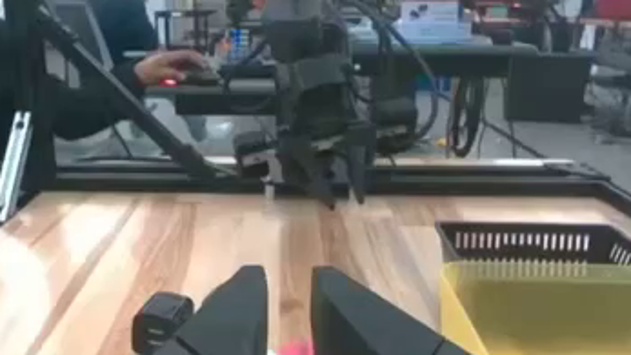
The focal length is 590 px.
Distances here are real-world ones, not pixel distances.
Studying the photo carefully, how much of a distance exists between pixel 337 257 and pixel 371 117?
0.14 meters

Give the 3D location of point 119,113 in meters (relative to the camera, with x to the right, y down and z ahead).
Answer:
(-0.282, -0.092, 0.822)

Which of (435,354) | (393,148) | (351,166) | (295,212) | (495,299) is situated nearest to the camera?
(435,354)

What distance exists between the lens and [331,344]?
3.57 inches

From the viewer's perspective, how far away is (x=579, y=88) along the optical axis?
4.04 meters

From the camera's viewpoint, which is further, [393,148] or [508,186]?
[508,186]

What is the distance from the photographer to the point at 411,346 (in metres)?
0.07

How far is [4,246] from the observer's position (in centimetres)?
58.4

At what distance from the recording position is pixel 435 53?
122.1cm

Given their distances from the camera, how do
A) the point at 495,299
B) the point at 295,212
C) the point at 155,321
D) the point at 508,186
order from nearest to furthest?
the point at 155,321 → the point at 495,299 → the point at 295,212 → the point at 508,186

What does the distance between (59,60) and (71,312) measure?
43.7cm

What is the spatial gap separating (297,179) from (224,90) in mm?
669

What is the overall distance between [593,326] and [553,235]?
115 mm

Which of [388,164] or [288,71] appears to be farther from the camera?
[388,164]

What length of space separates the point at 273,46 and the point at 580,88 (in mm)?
3871

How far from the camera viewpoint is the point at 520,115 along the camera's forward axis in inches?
159.13

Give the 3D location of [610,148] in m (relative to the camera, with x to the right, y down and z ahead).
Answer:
(1.897, -0.187, 4.147)

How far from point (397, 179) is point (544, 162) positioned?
24.3 cm

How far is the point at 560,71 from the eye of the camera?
3993 millimetres

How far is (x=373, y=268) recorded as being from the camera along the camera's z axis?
575mm

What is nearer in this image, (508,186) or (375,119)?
(375,119)

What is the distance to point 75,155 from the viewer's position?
2.843 feet

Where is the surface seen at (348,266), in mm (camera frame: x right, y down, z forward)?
(29, 86, 577)
